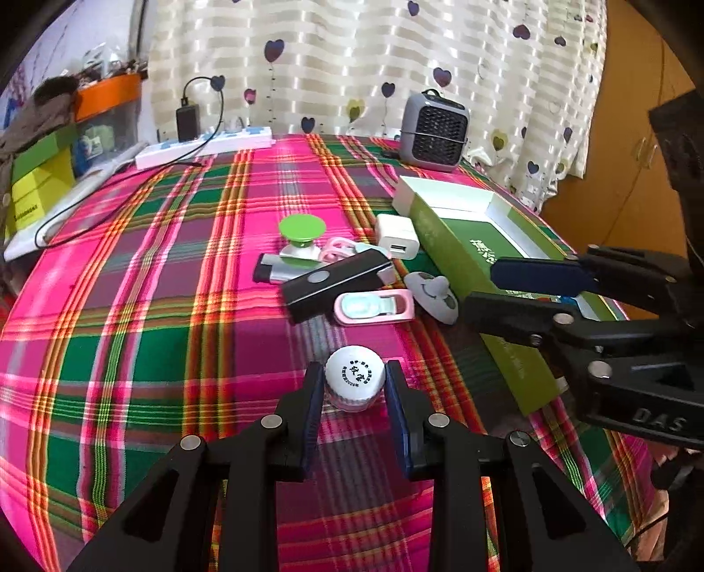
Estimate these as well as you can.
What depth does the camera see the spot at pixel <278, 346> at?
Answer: 14.9 cm
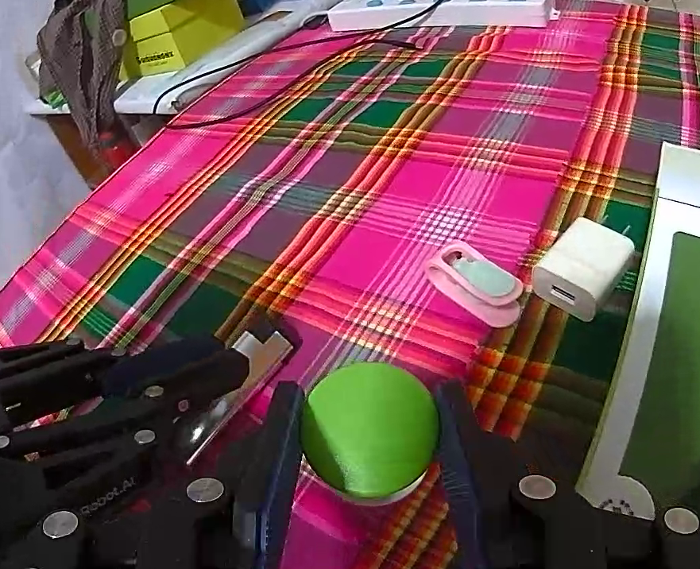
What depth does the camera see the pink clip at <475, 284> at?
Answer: 19.9 cm
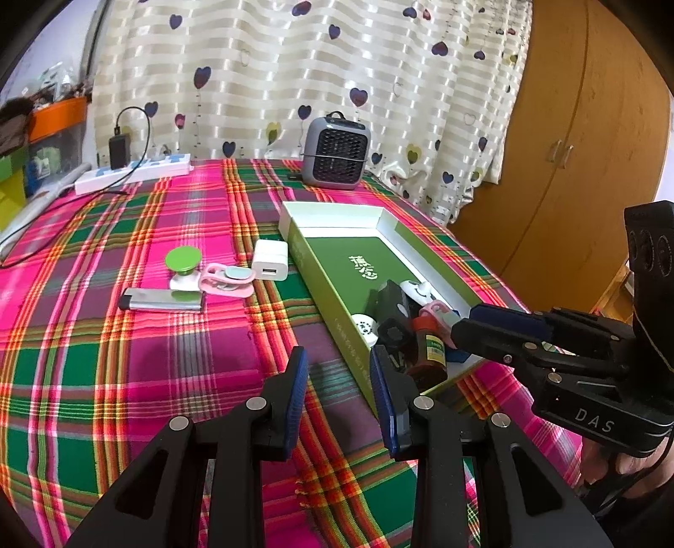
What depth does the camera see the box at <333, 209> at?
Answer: 31.4 cm
